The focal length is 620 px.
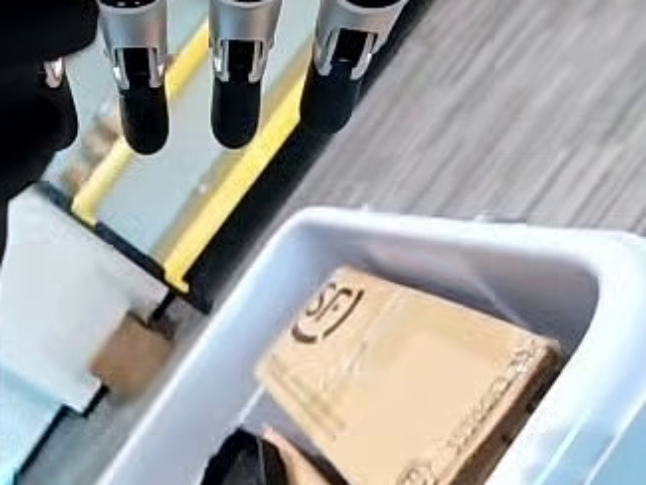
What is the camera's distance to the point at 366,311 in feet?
1.241

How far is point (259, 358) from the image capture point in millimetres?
459

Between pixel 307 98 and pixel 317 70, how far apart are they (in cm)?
1.2

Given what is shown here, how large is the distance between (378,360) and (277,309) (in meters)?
0.134

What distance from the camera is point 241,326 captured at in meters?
0.460

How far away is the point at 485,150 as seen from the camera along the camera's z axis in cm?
105.3

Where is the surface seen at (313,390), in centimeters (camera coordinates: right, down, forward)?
(-0.7, 8.8, 37.8)

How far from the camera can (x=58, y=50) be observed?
0.059m

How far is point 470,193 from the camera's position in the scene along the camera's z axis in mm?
1029

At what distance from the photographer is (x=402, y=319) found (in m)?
0.349

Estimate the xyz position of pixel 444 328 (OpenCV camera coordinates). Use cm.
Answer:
(5.6, 4.1, 31.6)

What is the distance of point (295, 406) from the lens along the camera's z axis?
1.256 ft

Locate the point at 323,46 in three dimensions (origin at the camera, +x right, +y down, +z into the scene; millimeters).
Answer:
(0, -50, 161)

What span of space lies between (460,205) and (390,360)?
724 mm

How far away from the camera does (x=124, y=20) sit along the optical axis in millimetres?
138
